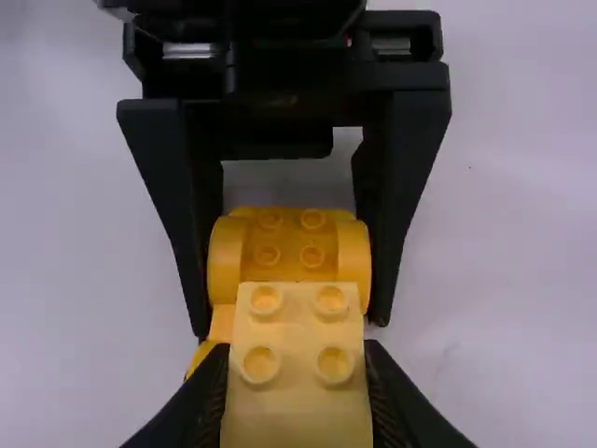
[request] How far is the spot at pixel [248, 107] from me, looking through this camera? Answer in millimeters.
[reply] around 121 millimeters
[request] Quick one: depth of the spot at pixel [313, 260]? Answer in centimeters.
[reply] around 12.9 centimeters
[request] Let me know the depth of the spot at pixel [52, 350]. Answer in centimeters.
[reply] around 13.6 centimeters
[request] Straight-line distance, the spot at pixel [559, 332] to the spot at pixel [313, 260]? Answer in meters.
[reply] around 0.103 meters
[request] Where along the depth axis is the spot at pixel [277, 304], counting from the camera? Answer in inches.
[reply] around 3.6 inches
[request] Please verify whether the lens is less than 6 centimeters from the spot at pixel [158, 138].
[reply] no
